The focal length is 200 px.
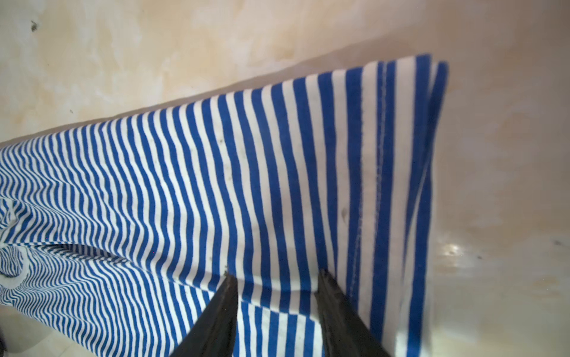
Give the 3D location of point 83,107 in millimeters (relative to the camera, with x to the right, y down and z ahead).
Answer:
(-138, -44, 141)

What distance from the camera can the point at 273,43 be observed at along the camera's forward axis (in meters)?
0.09

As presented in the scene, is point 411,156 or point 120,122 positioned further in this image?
point 120,122

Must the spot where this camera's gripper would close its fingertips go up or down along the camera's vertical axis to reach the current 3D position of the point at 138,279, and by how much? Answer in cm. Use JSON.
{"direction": "down", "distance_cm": 2.6}

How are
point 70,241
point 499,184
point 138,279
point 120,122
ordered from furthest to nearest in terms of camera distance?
point 70,241, point 138,279, point 120,122, point 499,184

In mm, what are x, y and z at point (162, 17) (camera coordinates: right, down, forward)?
(-61, -75, 103)

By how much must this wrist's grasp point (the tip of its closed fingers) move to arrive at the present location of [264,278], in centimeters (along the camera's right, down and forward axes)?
(-0.9, 0.2, 1.2)

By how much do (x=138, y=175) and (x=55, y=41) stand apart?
110 mm

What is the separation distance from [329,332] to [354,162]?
0.07 m

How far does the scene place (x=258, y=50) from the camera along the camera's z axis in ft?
0.29

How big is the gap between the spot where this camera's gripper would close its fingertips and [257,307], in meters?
0.03

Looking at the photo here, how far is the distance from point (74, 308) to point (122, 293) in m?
0.10

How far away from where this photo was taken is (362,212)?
8.4cm

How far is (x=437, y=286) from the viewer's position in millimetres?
82

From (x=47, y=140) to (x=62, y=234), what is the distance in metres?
0.08

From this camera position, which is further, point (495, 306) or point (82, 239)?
point (82, 239)

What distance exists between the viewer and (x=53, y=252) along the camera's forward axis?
193mm

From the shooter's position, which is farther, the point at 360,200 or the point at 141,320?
the point at 141,320

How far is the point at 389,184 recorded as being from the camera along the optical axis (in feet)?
0.26

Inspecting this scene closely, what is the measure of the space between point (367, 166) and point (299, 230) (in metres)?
0.04

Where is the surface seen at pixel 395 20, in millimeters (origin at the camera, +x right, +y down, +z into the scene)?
(41, -50, 70)

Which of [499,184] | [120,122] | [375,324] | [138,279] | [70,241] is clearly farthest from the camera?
[70,241]

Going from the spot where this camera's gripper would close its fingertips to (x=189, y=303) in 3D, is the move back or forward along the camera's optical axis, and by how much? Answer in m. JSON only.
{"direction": "forward", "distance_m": 0.044}

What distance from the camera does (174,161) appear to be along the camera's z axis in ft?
0.38

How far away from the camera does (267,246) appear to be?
104mm

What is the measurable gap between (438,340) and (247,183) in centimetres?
10.7

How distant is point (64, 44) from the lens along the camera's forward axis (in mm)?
136
